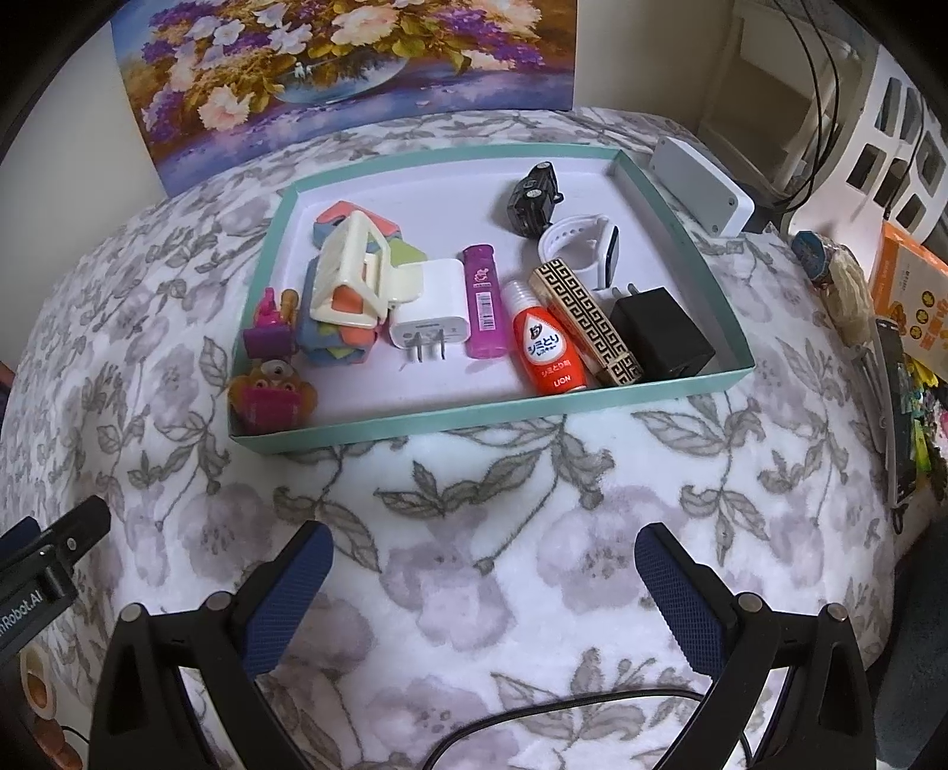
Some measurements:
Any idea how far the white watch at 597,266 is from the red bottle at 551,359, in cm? approx. 7.0 cm
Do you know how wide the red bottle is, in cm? approx. 2.7 cm
